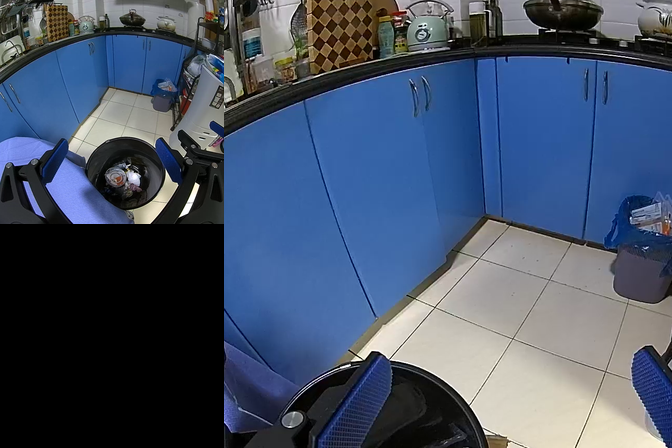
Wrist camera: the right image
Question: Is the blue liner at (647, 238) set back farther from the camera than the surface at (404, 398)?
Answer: yes

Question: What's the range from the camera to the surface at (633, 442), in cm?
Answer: Its depth is about 53.8 cm.

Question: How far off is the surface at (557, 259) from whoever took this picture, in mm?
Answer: Approximately 1183 mm.

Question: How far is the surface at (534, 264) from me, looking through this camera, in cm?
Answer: I'd say 117.6 cm.

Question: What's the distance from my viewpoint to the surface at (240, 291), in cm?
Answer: Estimated at 59.8 cm.

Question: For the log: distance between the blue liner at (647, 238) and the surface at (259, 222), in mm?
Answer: They're about 1004 mm apart.

